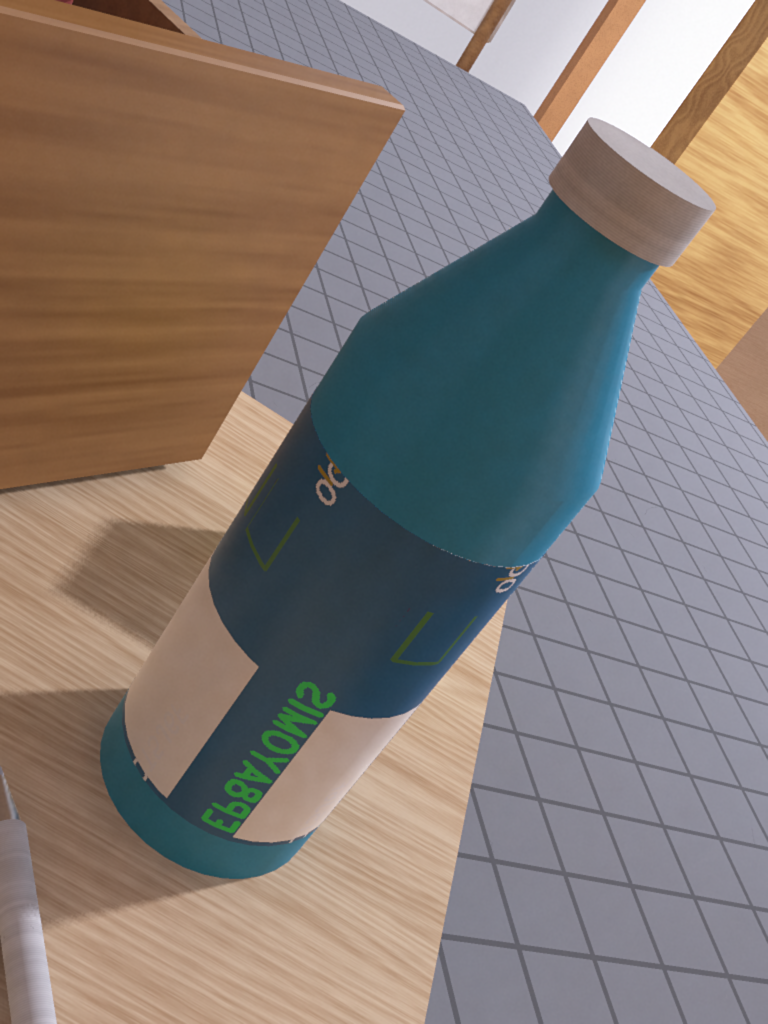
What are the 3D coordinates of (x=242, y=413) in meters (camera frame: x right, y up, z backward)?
(-0.058, 0.040, -0.472)

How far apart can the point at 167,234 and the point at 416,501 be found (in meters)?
0.131

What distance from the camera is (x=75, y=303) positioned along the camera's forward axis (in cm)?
31.1

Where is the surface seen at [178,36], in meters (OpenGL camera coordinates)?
(-0.050, 0.115, -0.280)

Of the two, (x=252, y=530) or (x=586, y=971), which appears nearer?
(x=252, y=530)

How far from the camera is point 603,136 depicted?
8.48 inches

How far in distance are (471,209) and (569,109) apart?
123.5 cm

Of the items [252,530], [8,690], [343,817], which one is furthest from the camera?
[343,817]

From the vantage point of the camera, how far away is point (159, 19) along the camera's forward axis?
387 mm

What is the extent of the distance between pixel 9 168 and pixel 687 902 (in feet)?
1.007

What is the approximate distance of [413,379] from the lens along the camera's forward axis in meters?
0.226

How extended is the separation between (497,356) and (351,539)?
0.048m

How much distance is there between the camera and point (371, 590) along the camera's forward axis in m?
0.242

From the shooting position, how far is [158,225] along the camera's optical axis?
31.1 centimetres

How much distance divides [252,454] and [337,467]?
0.721ft

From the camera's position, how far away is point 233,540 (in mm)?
266

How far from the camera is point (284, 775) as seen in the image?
0.273 m

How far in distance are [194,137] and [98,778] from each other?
16.6 cm

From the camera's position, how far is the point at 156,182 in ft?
0.979

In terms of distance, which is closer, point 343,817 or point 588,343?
point 588,343

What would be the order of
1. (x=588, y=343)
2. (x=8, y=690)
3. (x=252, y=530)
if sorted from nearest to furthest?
(x=588, y=343), (x=252, y=530), (x=8, y=690)

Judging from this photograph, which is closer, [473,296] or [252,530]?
[473,296]

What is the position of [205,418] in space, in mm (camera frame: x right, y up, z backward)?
(-61, 32, -400)
